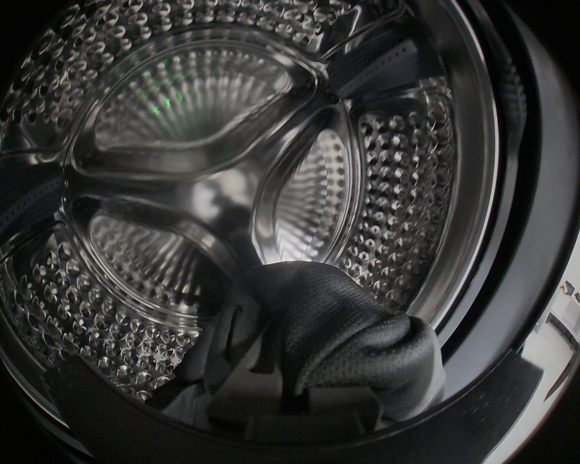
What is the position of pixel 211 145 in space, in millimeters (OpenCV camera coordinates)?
(-93, -102, 161)

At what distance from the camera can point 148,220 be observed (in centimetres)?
16.3

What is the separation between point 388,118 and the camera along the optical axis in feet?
0.527

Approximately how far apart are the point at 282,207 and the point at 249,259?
0.301ft

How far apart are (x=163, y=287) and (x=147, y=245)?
0.252 ft

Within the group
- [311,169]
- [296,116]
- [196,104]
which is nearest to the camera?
[196,104]

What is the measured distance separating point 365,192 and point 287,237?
0.158 m

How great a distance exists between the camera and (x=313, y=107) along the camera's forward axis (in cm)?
18.8

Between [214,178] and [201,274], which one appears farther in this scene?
[201,274]

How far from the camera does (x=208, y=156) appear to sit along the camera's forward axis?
16.3cm

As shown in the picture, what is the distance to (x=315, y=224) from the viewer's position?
0.980 feet

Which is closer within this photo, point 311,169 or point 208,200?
point 208,200

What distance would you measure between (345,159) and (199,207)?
0.250m

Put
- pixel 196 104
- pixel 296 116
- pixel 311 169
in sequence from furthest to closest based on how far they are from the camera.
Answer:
pixel 311 169
pixel 296 116
pixel 196 104

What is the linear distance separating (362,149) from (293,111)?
0.422 ft

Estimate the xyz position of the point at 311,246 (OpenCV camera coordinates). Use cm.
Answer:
(4.3, 2.9, 31.0)

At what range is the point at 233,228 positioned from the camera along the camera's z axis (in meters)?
0.202

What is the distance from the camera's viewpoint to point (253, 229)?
213 mm

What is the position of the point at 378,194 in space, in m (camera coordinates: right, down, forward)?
(0.144, -0.060, 0.229)

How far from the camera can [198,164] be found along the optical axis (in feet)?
0.529

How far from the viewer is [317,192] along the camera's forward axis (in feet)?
0.897

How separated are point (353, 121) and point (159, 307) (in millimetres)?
451

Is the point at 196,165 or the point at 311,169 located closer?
the point at 196,165
